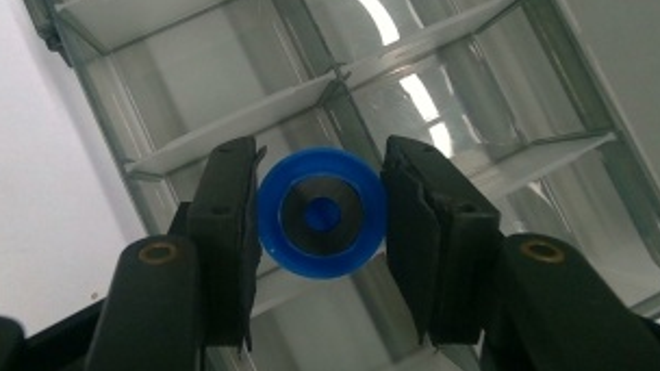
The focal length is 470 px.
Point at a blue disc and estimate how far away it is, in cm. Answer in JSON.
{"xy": [322, 194], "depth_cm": 9.0}
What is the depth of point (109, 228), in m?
0.164
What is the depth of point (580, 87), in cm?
13.7
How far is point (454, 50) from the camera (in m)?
0.174
